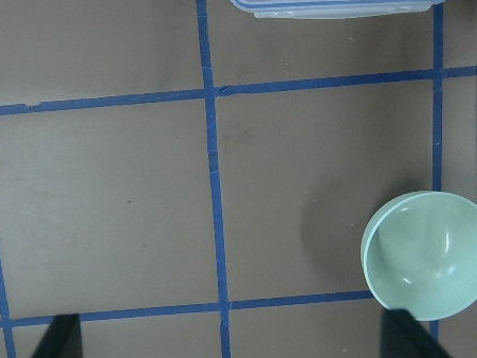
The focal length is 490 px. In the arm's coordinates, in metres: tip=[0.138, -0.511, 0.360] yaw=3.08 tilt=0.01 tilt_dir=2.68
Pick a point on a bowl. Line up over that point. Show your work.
Bowl: pixel (429, 240)
Spot straight below the gripper: (201, 160)
Offset right in the picture ≈ 0.246 m
Offset up in the picture ≈ -0.092 m
Picture right, in the arm's axes = (cos(yaw), sin(yaw)) = (cos(3.08), sin(3.08)) = (-0.998, 0.062)
Picture up, in the arm's axes = (-sin(yaw), cos(yaw)) = (-0.062, -0.998)
Move = offset right × picture right + offset up × picture up = 0.246 × (-0.998, 0.062) + (-0.092) × (-0.062, -0.998) = (-0.240, 0.107) m
Goal = tip + move = (0.138, -0.511) + (-0.240, 0.107) = (-0.102, -0.404) m
Length of the move = √((-0.240)² + 0.107²) = 0.263 m
Already lined up (within 0.02 m)? 0.263 ≥ 0.02, so no
